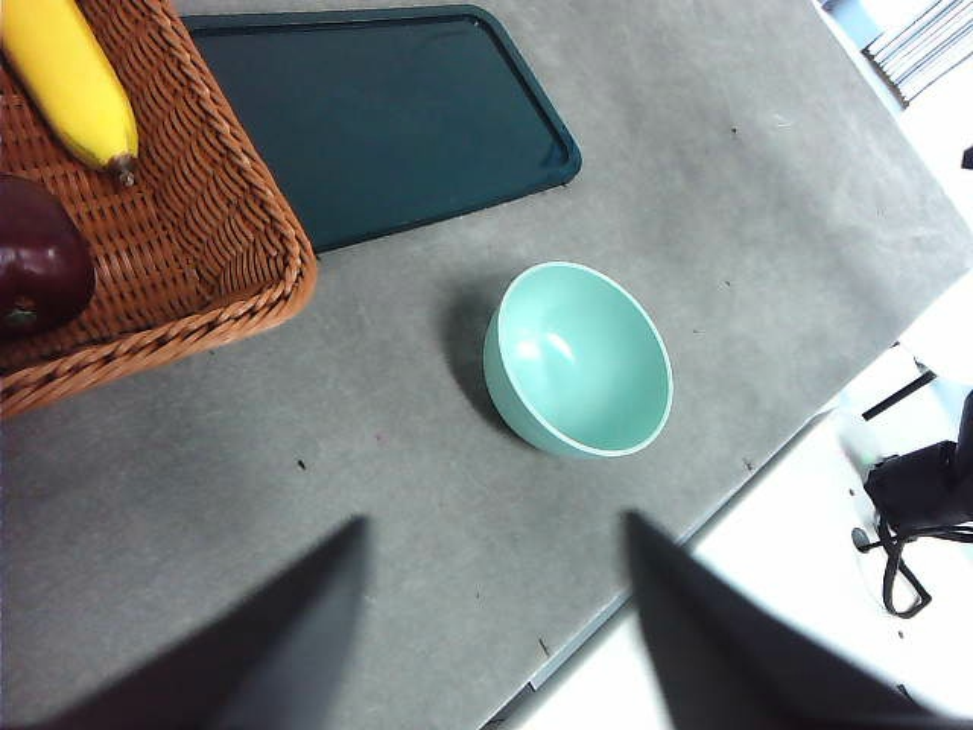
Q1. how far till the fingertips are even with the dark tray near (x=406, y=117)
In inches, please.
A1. 15.5 inches from the fingertips.

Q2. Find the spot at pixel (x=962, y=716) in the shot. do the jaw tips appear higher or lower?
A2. In the shot, the jaw tips appear higher than the spot at pixel (x=962, y=716).

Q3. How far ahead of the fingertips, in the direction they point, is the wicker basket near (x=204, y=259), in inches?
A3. I'd say 9.2 inches.

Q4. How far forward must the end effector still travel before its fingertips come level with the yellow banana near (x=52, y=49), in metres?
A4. About 0.236 metres along the axis.

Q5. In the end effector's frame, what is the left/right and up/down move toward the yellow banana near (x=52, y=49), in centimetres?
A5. The in-plane displacement from the gripper axis to the yellow banana near (x=52, y=49) amounts to 20.2 centimetres to the left and 9.6 centimetres up.

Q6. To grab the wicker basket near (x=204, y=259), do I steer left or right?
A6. It's left for the wicker basket near (x=204, y=259).

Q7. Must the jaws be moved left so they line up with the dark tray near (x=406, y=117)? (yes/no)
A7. Yes.

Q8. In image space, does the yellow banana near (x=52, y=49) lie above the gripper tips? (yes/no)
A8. Yes.

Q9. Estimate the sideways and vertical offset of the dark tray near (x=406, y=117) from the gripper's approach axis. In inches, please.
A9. The alignment correction needed for the dark tray near (x=406, y=117) in gripper coordinates is 2.5 inches to the left and 2.5 inches up.

